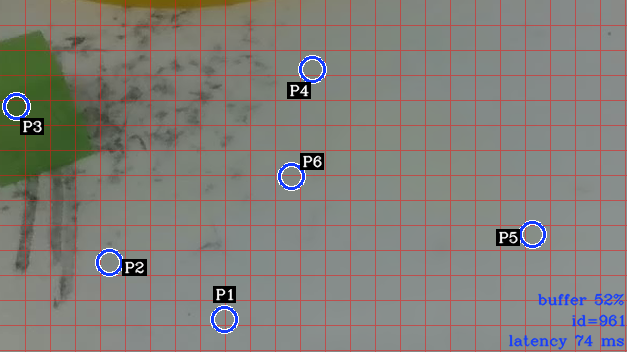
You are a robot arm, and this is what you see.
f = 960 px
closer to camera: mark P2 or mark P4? mark P2
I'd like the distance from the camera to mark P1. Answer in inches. 11.3 inches
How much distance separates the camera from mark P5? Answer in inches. 11.7 inches
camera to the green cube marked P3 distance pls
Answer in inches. 13.0 inches
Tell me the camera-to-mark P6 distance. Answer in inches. 13.0 inches
